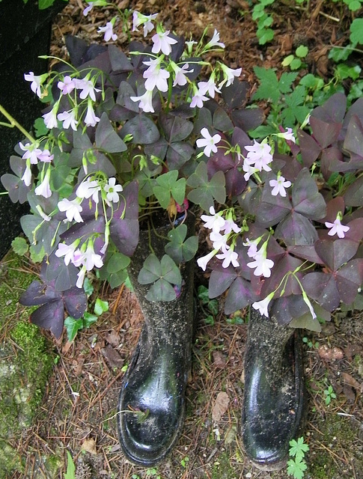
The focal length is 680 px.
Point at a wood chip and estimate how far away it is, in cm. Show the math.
Location: (220, 406)
Endpoints: (215, 421), (224, 392)
Apparent span = √((224 − 215)² + (421 − 392)²) = 30 px
True span ≈ 5.0 cm
Depth = focal length × true span ÷ apparent span = 680 × 5.0 ÷ 30 = 113.3 cm
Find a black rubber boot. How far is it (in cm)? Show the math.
Location: (156, 366)
Endpoints: (147, 465), (189, 213)
Apparent span = √((189 − 147)² + (465 − 213)²) = 255 px
True span ≈ 40.0 cm
Depth = focal length × true span ÷ apparent span = 680 × 40.0 ÷ 255 = 106.7 cm
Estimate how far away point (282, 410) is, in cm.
104.8
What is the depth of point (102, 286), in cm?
121.5
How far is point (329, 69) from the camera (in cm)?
123.6
